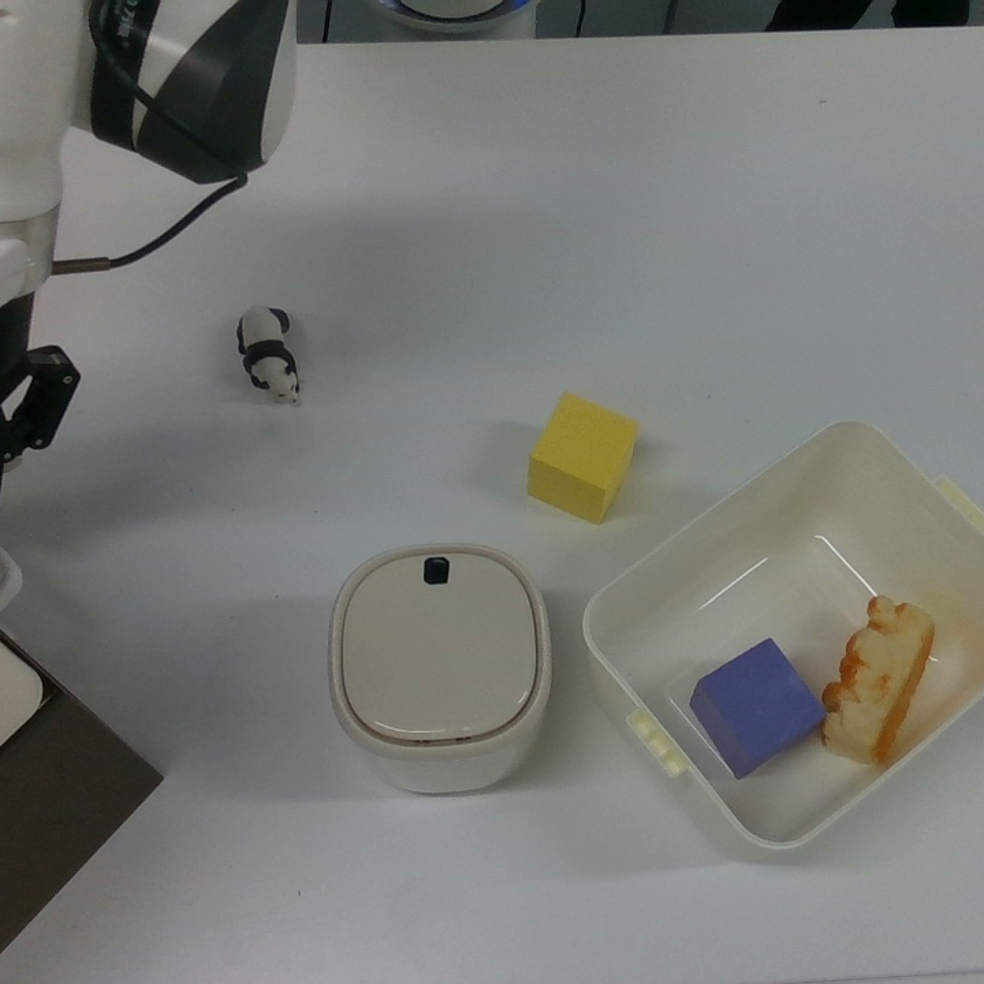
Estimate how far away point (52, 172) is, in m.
0.585
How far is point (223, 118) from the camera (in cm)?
60.8
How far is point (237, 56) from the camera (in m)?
0.602
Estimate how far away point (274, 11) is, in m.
0.614
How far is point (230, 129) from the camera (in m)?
0.615
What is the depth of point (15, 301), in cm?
62.8
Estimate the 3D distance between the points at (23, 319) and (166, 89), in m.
0.142
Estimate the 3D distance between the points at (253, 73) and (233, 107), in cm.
2.0
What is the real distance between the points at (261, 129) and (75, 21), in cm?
10.9
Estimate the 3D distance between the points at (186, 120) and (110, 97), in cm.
3.9
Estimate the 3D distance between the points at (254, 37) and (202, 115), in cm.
4.6
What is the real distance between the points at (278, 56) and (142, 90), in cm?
6.9
